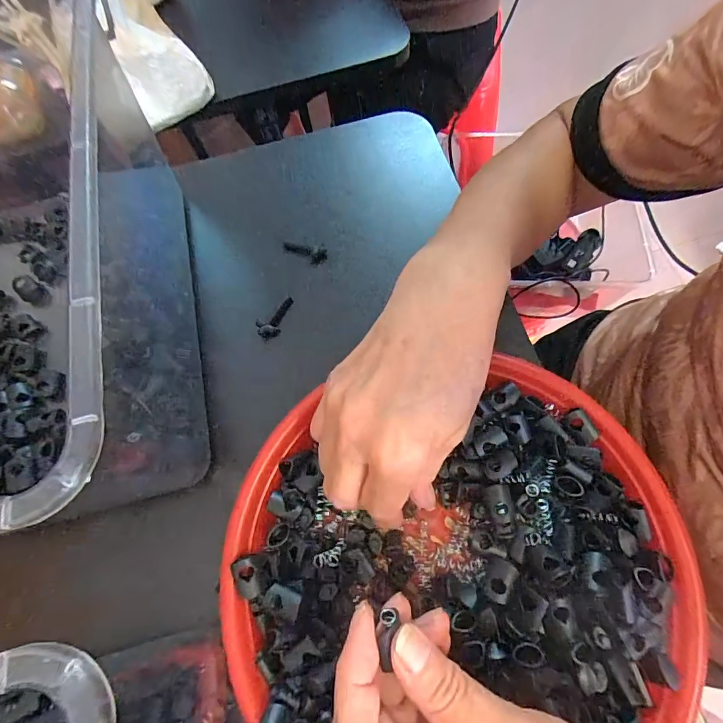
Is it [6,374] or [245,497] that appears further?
[6,374]

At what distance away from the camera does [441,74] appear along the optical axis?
26.11 inches

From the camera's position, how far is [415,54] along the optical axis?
1.957ft

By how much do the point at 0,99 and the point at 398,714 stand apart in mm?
534

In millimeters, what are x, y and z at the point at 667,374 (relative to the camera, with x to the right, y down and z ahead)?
(222, 10, 288)

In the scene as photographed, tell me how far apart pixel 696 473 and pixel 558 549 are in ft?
0.413

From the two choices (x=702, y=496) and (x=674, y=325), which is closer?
(x=702, y=496)

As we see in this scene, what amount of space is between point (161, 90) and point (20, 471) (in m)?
0.313

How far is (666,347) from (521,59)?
0.788 m

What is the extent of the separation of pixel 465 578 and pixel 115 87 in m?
0.375

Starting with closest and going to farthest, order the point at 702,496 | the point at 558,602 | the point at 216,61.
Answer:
the point at 558,602
the point at 702,496
the point at 216,61

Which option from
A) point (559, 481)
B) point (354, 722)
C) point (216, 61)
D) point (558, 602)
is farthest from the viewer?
point (216, 61)

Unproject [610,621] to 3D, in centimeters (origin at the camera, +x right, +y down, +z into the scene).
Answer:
(12.3, 12.7, 19.8)

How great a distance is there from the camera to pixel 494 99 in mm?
792

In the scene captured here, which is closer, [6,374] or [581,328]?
[6,374]

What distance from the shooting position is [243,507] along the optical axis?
0.236 m

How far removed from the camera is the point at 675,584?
20.4cm

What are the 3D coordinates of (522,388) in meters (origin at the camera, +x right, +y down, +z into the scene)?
(0.099, 0.016, 0.247)

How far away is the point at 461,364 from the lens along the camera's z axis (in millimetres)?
179

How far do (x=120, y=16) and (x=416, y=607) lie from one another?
495mm

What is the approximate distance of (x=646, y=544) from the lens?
0.213 m

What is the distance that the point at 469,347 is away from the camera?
18.1 cm

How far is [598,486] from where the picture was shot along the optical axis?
224mm
